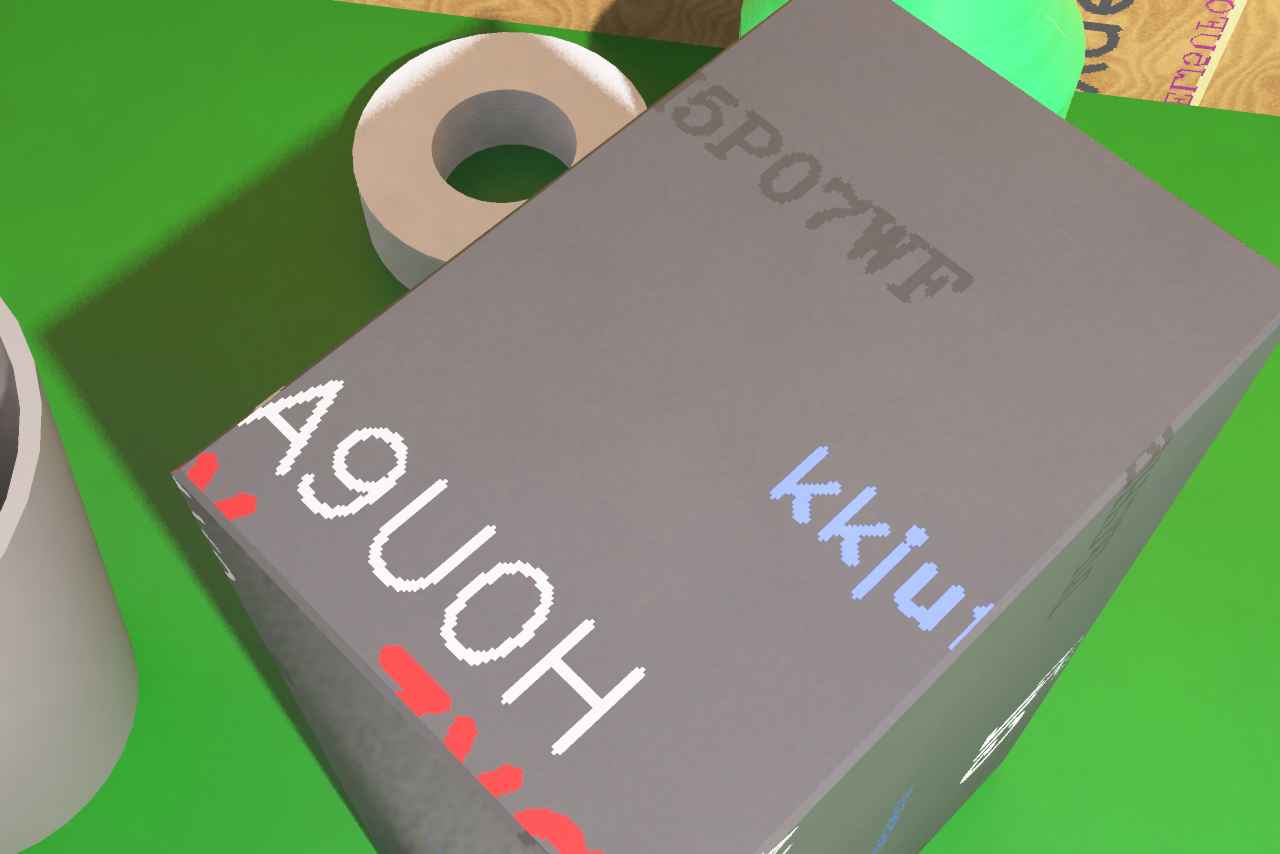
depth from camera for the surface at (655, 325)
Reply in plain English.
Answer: 15.8cm from the camera.
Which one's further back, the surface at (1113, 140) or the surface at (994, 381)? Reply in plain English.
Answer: That would be the surface at (1113, 140).
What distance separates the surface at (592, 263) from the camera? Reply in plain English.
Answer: Its depth is about 16.2cm.
